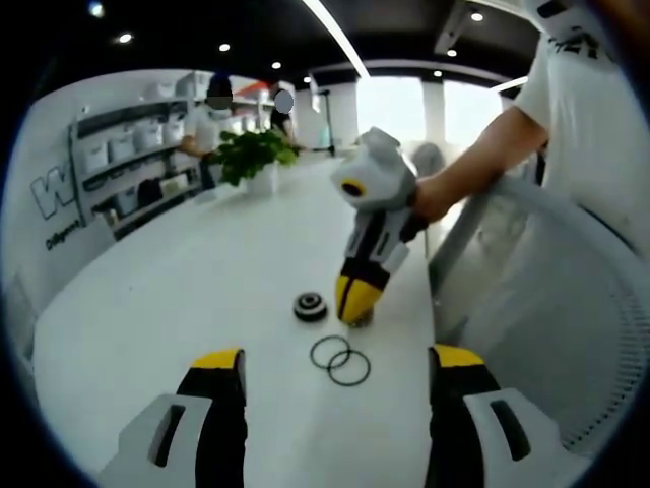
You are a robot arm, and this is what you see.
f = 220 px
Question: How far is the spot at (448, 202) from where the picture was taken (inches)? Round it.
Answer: around 10in

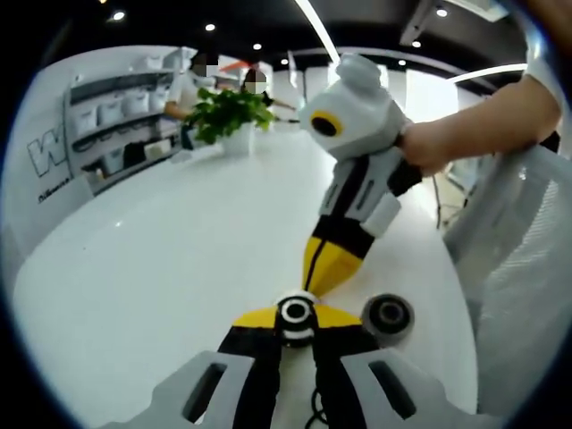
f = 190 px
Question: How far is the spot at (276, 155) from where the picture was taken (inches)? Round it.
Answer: around 25in

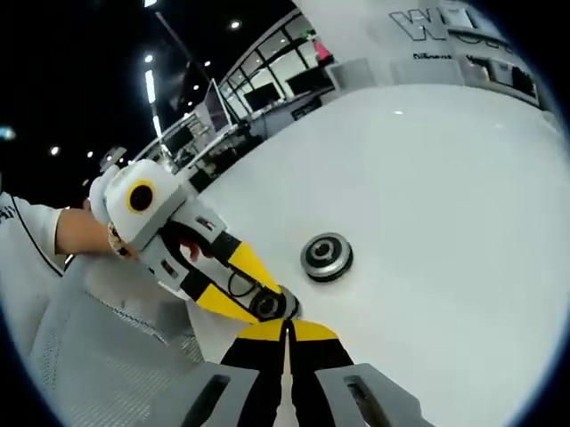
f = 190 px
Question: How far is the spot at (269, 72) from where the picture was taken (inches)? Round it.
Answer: around 120in

